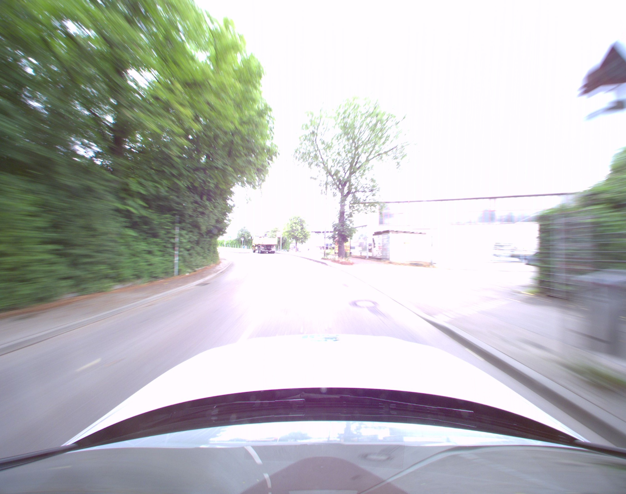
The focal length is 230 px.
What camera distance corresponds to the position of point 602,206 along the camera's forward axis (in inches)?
253

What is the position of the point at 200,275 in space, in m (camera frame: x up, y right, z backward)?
(-1.55, -6.17, -12.38)

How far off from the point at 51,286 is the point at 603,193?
14.8 metres

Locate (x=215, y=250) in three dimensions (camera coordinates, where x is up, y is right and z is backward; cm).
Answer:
(-39, -850, -1945)

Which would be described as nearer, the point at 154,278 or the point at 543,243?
the point at 543,243

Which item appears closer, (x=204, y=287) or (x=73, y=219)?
(x=73, y=219)

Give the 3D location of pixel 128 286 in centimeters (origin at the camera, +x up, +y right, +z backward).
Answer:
(-148, -685, -851)

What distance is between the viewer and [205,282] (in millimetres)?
10667

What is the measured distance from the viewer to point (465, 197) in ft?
120

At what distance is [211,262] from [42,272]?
11.4 meters

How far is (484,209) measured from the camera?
36.1 meters

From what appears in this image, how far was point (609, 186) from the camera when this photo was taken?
667 centimetres

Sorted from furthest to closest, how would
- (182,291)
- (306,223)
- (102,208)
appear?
1. (306,223)
2. (182,291)
3. (102,208)

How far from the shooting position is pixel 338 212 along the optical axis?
19430 mm

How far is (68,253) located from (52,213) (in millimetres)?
1120

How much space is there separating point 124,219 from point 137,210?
1312 millimetres

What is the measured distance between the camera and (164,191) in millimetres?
9749

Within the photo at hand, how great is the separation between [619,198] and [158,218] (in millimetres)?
15636

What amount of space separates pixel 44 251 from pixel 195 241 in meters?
8.64

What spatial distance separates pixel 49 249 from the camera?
5.87m

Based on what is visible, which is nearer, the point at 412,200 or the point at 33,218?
the point at 33,218

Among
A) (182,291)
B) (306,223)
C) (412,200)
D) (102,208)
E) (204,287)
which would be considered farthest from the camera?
(306,223)

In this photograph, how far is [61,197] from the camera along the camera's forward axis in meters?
6.44
